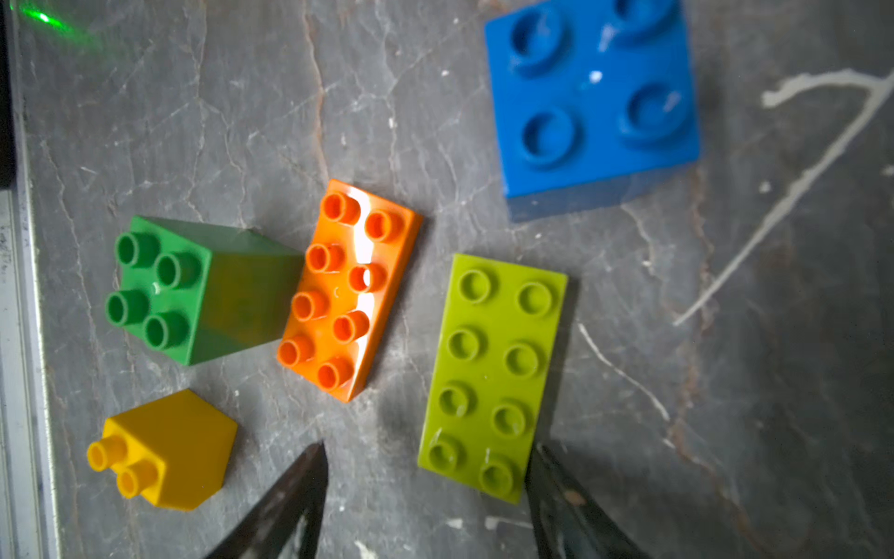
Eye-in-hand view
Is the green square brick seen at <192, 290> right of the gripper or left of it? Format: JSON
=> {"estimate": "left"}
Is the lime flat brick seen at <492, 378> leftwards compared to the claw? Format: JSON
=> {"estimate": false}
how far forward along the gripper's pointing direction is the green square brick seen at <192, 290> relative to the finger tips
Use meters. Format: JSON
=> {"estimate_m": 0.012}
